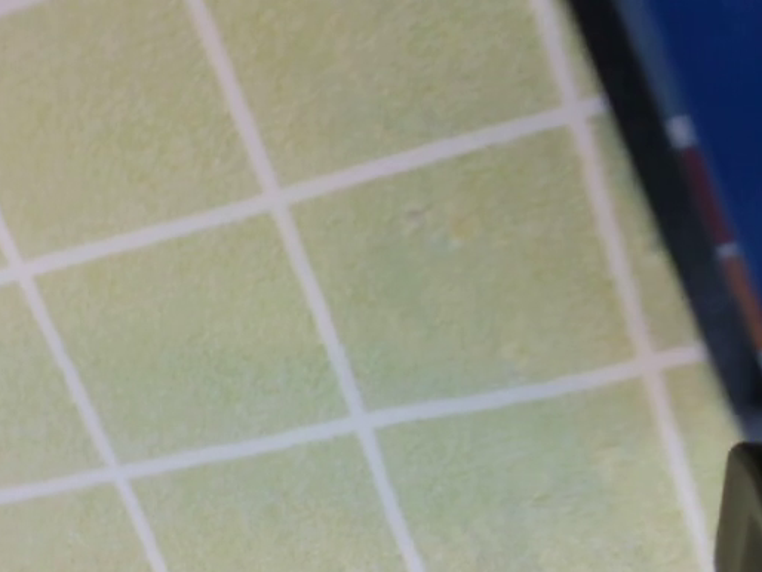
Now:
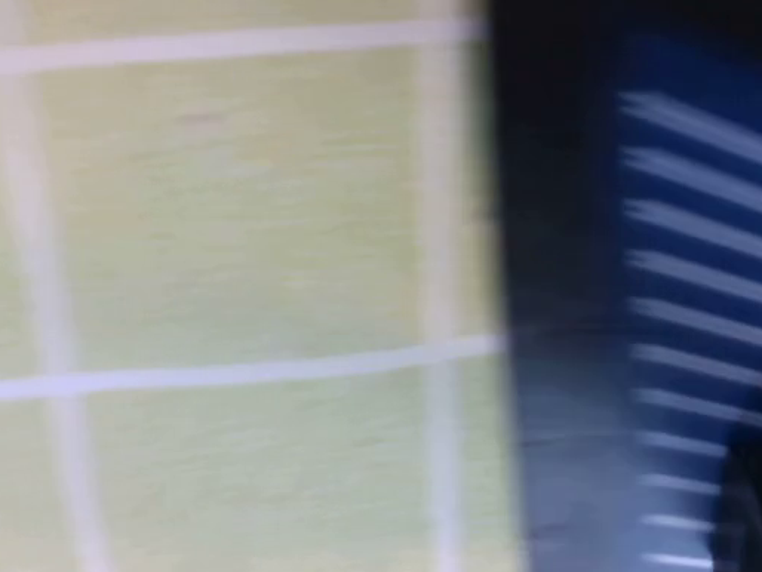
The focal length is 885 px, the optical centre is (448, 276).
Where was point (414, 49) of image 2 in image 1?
[563, 126]
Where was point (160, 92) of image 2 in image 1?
[379, 199]
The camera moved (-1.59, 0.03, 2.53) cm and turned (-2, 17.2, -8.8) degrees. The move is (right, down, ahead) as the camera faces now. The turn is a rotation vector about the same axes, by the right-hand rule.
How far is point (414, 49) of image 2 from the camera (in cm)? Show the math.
In image 1: (563, 126)
Lens distortion: small
Corrected for the turn = (563, 126) rotated by (2, -17.2, 8.8) degrees = (321, 92)
Parallax in x = 321 - 414 = -93 px
Pixels from centre = 321 - 448 = -127 px
Depth = (focal length · move right - pixels from centre · move ahead) / parallax = (885 · (-1.59) - (-127) · 2.53) / (-93) = (-1407.15 - (-321.31)) / (-93) = -1085.84 / (-93) = 11.7 cm
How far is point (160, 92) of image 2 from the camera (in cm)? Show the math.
In image 1: (379, 199)
Lens distortion: small
Corrected for the turn = (379, 199) rotated by (2, -17.2, 8.8) degrees = (113, 129)
Parallax in x = 113 - 160 = -47 px
Pixels from centre = 113 - 448 = -335 px
Depth = (focal length · move right - pixels from centre · move ahead) / parallax = (885 · (-1.59) - (-335) · 2.53) / (-47) = (-1407.15 - (-847.55)) / (-47) = -559.6 / (-47) = 11.9 cm
